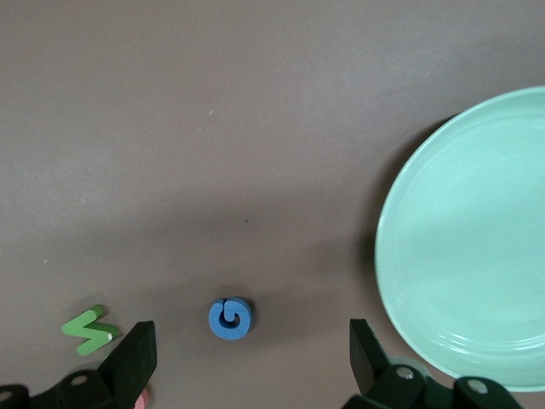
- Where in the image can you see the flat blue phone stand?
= flat blue phone stand not visible
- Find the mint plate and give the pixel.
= (468, 247)
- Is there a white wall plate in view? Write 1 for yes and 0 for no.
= 0
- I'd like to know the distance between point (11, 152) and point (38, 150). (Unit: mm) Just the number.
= 21
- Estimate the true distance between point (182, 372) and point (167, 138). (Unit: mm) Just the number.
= 182
